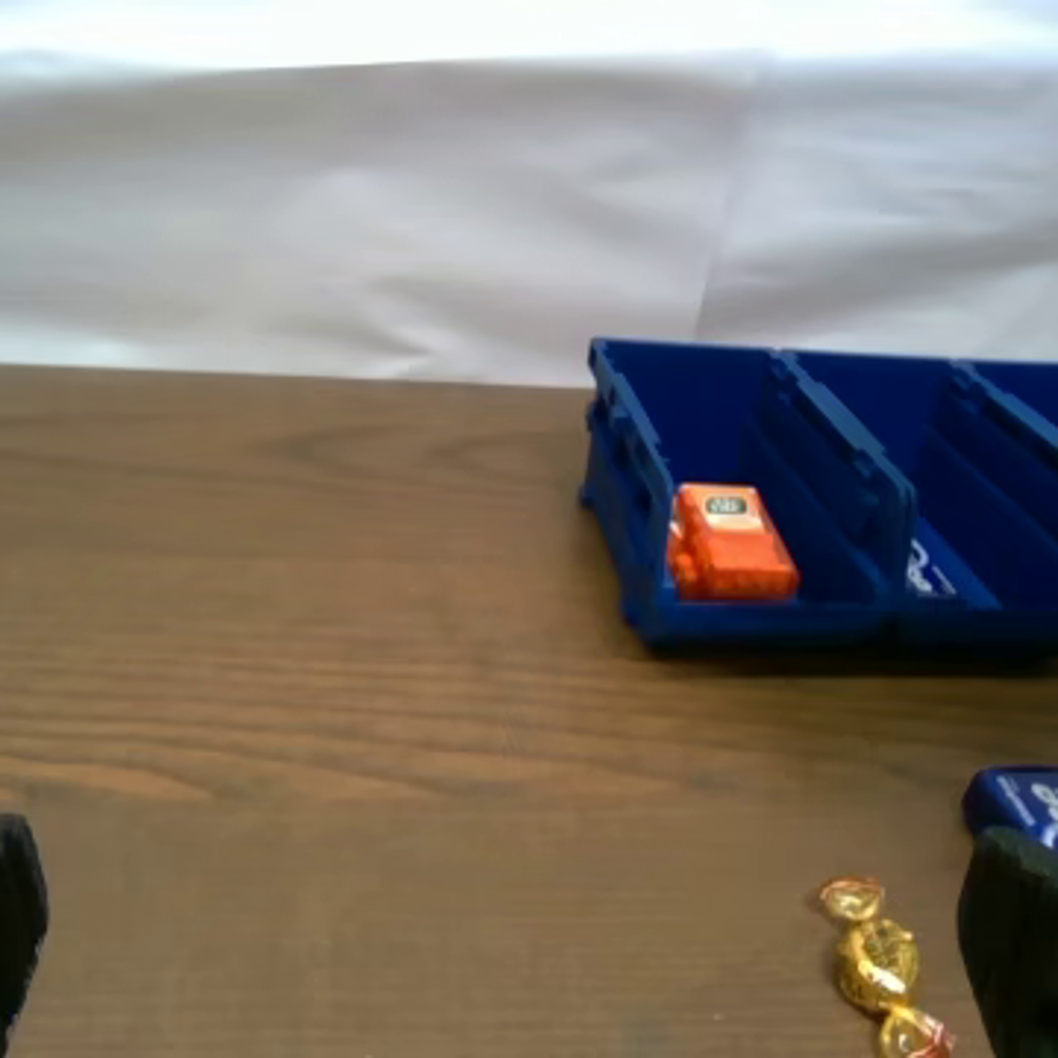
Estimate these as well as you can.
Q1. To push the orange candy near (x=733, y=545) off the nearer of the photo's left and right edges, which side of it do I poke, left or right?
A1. left

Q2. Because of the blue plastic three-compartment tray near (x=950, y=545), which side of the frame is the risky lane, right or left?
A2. right

